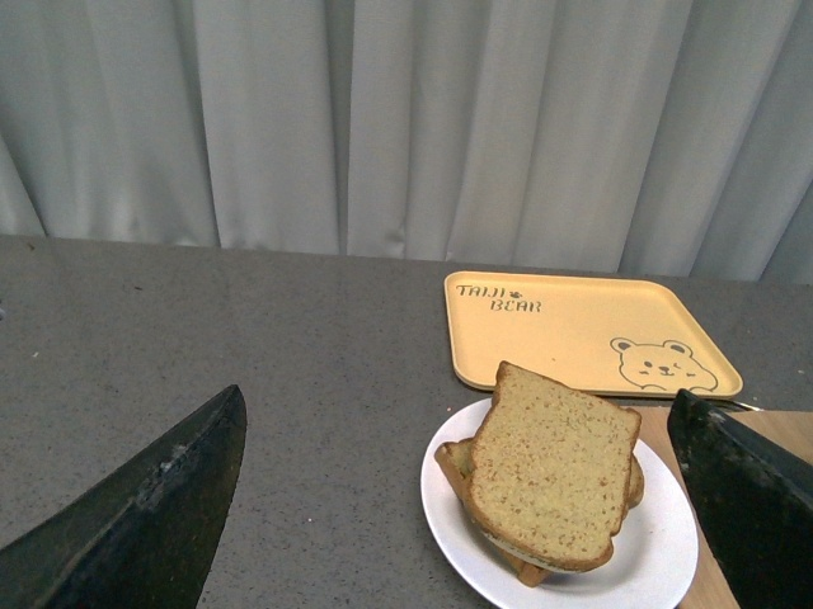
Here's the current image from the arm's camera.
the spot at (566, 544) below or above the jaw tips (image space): below
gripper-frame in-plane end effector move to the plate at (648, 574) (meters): right by 0.153, down by 0.249
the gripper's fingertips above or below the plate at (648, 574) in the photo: above
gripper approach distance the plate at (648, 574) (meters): 0.124
